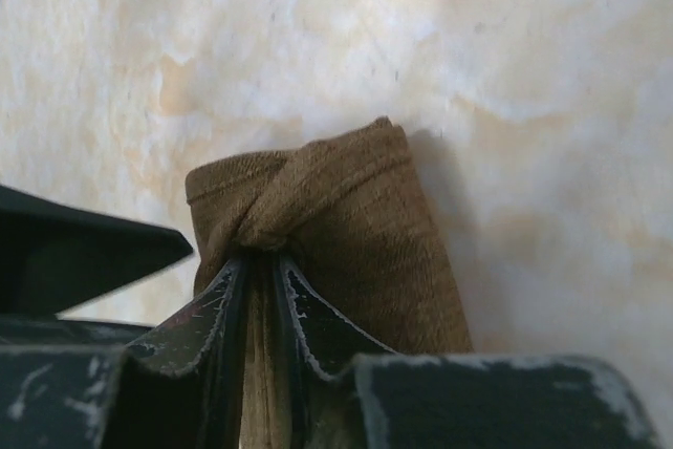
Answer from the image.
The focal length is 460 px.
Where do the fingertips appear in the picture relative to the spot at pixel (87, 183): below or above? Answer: below
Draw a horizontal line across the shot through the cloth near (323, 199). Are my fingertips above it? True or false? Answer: false
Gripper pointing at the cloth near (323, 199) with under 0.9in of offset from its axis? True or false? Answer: false
